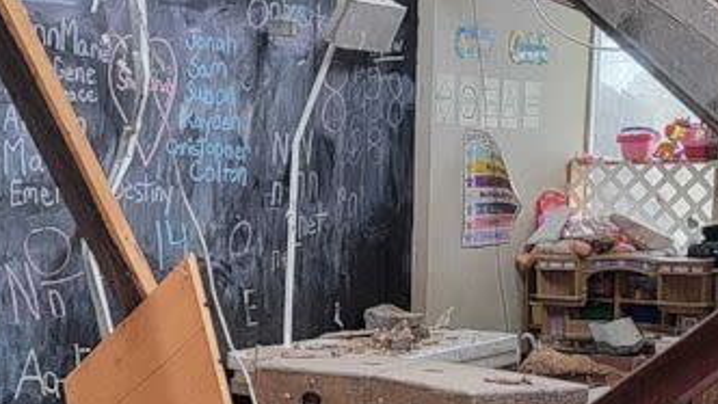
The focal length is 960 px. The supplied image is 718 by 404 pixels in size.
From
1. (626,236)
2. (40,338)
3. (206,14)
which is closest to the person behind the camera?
(40,338)

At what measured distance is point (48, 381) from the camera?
3199mm

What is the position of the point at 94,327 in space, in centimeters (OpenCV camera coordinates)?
(-94, 45, 334)

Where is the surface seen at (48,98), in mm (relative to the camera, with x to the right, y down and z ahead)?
(-457, -154, 1396)

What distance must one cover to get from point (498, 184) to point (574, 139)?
851mm

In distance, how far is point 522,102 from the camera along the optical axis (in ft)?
17.9

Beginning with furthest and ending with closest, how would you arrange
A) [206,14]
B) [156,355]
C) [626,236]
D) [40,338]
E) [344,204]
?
[626,236]
[344,204]
[206,14]
[40,338]
[156,355]

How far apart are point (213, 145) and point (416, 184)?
4.36ft

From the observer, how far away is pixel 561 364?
371cm

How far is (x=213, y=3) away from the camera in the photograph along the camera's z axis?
3.77 meters

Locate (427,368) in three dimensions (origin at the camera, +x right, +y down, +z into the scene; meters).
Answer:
(0.17, 0.43, 2.51)

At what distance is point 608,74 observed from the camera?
20.4 feet

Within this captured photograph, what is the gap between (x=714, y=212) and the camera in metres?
5.64

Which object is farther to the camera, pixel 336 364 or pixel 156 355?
pixel 336 364

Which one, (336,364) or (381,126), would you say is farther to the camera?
(381,126)

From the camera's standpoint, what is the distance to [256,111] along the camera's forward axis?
13.0ft

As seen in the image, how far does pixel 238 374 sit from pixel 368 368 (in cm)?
61

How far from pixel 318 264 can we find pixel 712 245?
2199mm

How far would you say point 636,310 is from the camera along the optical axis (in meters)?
5.34

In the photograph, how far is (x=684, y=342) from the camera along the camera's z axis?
832 millimetres

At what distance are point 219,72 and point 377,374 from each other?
182 centimetres

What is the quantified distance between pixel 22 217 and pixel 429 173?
2.24 m

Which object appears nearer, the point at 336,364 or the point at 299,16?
the point at 336,364
